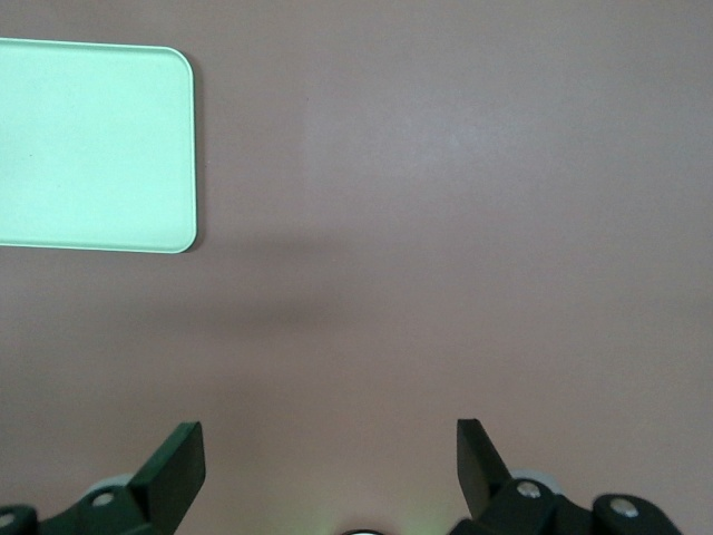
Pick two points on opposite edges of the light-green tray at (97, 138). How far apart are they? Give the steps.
Real size: about 26.7 cm
Opposite edges: (98, 45), (98, 249)
Size in the image = 249 - 45 = 204 px
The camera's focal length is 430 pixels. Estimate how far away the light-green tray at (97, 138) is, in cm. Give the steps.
Depth = focal length * real size / size in the image = 430 * 26.7 / 204 = 56.3 cm
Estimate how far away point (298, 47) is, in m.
0.549
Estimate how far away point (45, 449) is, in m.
0.672
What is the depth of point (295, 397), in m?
0.649
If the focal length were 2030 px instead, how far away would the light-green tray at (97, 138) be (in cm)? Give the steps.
Depth = focal length * real size / size in the image = 2030 * 26.7 / 204 = 265.7 cm
